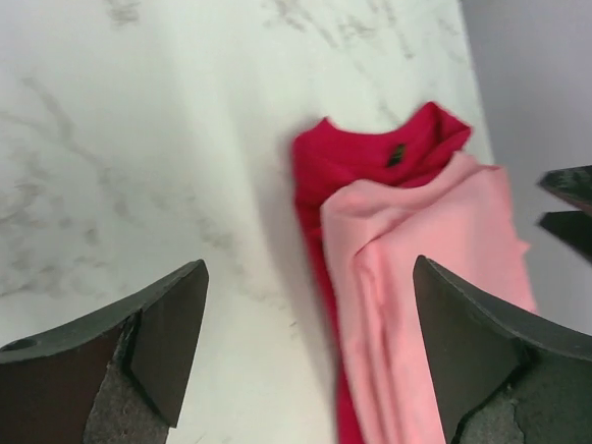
From where the picture was taken, point 404,44 is about 32.8 cm away.
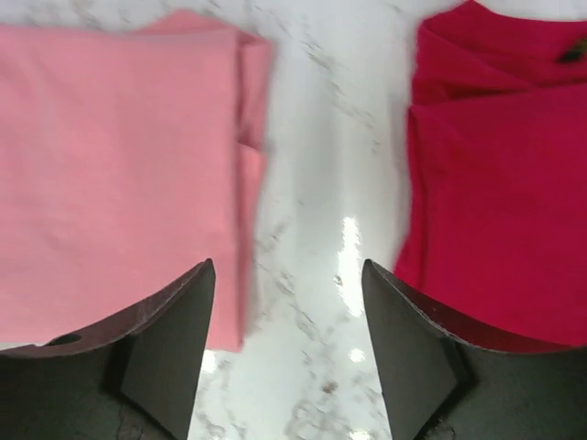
From where the picture was taken, point 581,167 is about 21.0 cm away.
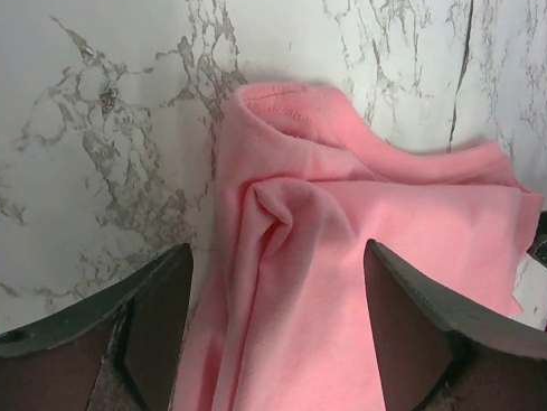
From where the picture was taken, point 409,375 is about 9.6 cm away.
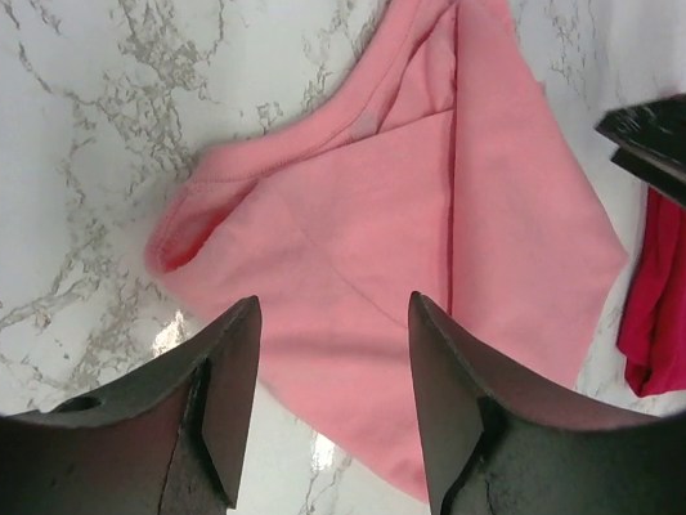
From where the picture was taken, point 672,240 is about 39.5 cm away.
